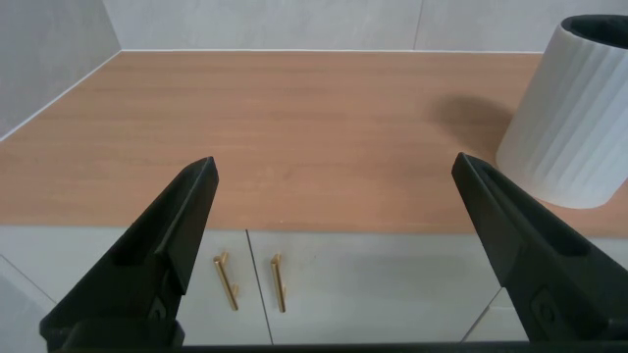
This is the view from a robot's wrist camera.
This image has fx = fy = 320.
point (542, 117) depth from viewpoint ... 376 mm.
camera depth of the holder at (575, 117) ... 345 mm.
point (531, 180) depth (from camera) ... 410 mm.
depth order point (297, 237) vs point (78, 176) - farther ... Point (78, 176).
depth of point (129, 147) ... 509 mm.
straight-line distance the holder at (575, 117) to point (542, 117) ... 35 mm.
